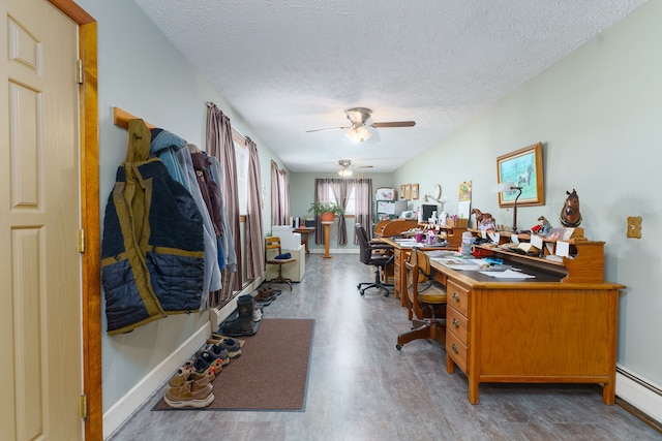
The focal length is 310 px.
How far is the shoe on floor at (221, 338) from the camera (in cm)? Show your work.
Opposite edges: (209, 337), (244, 345)
True size ≈ 31.7 cm
Apparent size = sqrt((244 - 209)^2 + (345 - 337)^2) = 36 px
Depth = focal length * true size / apparent size = 310 * 31.7 / 36 = 273.0 cm
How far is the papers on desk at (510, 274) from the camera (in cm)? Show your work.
Opposite edges: (483, 274), (533, 275)
True size ≈ 34.7 cm
Apparent size = sqrt((533 - 483)^2 + (275 - 274)^2) = 50 px
Depth = focal length * true size / apparent size = 310 * 34.7 / 50 = 215.1 cm
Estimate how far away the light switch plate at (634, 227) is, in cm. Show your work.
Opposite edges: (634, 216), (634, 238)
True size ≈ 13.3 cm
Apparent size = 238 - 216 = 22 px
Depth = focal length * true size / apparent size = 310 * 13.3 / 22 = 187.4 cm
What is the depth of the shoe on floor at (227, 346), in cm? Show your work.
Opposite edges: (213, 337), (237, 357)
True size ≈ 25.1 cm
Apparent size = sqrt((237 - 213)^2 + (357 - 337)^2) = 31 px
Depth = focal length * true size / apparent size = 310 * 25.1 / 31 = 251.0 cm
